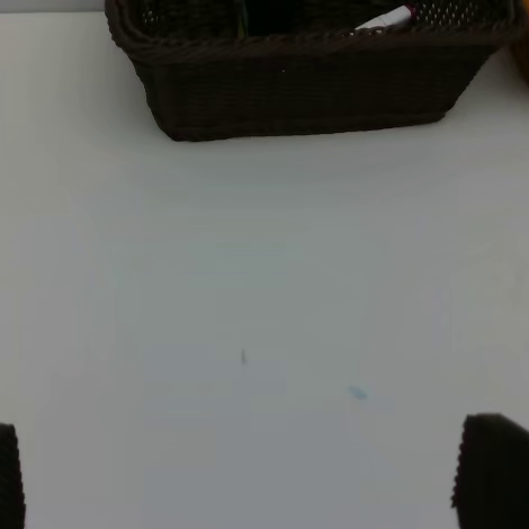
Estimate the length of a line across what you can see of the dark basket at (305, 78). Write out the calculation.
True span ≈ 25.0 cm
Edges: (135, 70), (478, 70)
Apparent span = 478 - 135 = 343 px
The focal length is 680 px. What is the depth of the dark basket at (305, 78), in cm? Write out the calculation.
Distance from the camera = focal length * true span / apparent span = 680 * 25.0 / 343 = 49.6 cm
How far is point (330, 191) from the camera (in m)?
0.519
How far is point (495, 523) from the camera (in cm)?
10.8
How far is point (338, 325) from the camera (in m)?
0.450
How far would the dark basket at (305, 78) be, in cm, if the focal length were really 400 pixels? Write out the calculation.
Distance from the camera = focal length * true span / apparent span = 400 * 25.0 / 343 = 29.2 cm
